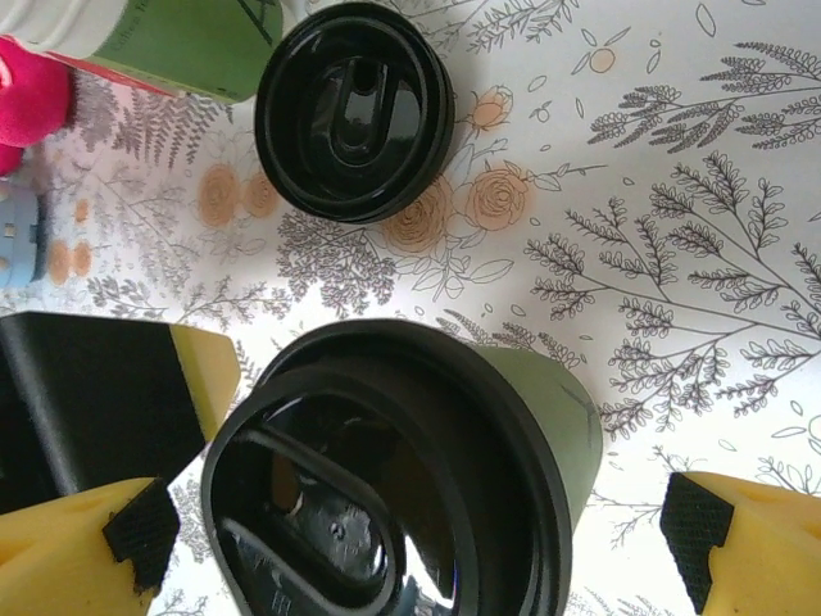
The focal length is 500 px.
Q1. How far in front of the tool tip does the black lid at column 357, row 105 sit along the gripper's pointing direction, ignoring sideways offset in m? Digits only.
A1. 0.175

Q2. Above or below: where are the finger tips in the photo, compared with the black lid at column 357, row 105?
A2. below

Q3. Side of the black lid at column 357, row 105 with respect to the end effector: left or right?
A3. left

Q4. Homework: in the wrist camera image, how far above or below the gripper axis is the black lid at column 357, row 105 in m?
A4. 0.059 up

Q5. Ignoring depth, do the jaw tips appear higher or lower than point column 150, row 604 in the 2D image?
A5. higher

